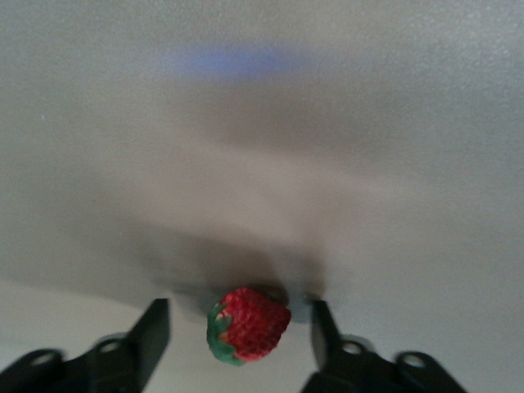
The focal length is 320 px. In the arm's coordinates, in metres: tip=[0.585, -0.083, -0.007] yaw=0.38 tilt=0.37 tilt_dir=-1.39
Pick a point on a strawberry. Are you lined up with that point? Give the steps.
Strawberry: at (248, 322)
Where the gripper would land: (243, 313)
Offset right in the image ≈ 0.006 m
Offset up in the image ≈ 0.020 m (measured parallel to the ground, though from here the point appears below the landing spot)
Image right, in the arm's axes = (cos(yaw), sin(yaw)) = (cos(0.38), sin(0.38)) = (0.929, 0.371)
Image up, in the arm's axes = (-sin(yaw), cos(yaw)) = (-0.371, 0.929)
Move = offset right · image right + offset up · image up = 0.006 · (0.929, 0.371) + 0.020 · (-0.371, 0.929) = (-0.002, 0.021) m
Target = tip + move = (0.585, -0.083) + (-0.002, 0.021) = (0.583, -0.062) m
Length of the move = √((-0.002)² + 0.021²) = 0.021 m
Lined up (within 0.02 m)? 0.021 ≥ 0.02, so no
